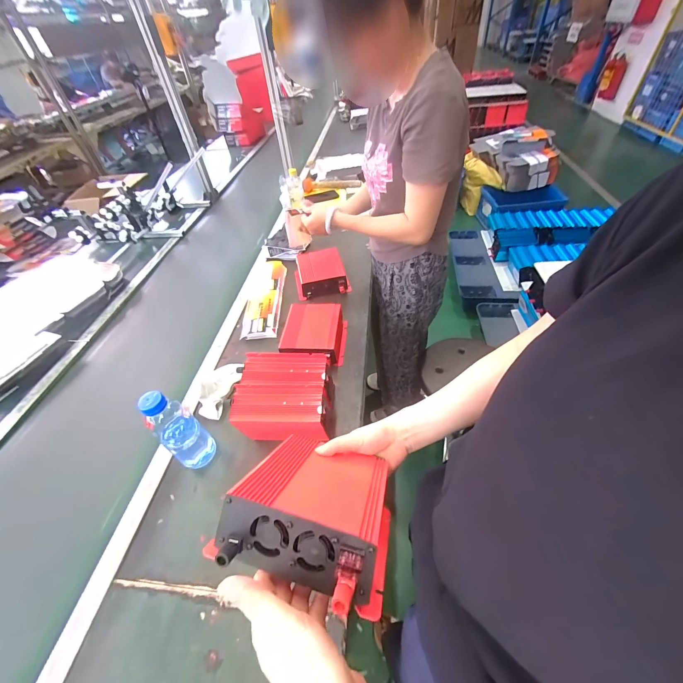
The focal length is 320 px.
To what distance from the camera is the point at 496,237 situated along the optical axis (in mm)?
1809

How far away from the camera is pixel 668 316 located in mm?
172

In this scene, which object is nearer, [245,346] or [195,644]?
[195,644]

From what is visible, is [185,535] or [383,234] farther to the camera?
[383,234]

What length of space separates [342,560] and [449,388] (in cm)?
26.7

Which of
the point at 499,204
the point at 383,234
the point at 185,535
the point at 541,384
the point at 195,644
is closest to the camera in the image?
the point at 541,384

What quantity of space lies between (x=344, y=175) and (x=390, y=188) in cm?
71.3

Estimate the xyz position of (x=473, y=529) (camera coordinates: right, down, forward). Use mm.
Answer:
(100, 143, 239)

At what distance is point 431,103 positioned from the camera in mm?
545

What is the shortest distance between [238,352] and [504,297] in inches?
55.81

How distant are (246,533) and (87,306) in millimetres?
1036

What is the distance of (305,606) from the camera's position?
27.7 centimetres

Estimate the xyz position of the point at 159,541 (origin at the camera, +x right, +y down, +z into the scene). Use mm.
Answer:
(-319, 351, 553)

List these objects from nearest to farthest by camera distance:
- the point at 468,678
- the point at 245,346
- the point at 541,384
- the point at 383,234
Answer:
the point at 541,384
the point at 468,678
the point at 383,234
the point at 245,346

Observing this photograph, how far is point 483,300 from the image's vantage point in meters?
1.707

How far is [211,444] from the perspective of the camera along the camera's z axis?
25.75 inches

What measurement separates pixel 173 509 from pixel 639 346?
27.62 inches

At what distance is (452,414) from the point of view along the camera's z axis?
428 millimetres

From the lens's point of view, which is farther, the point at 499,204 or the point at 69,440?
the point at 499,204

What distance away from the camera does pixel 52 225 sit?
212.4 centimetres

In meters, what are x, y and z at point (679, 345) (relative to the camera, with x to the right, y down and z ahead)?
(0.178, 0.002, 0.166)

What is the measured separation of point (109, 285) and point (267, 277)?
0.526 m

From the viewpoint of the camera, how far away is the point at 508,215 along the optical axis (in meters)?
1.927
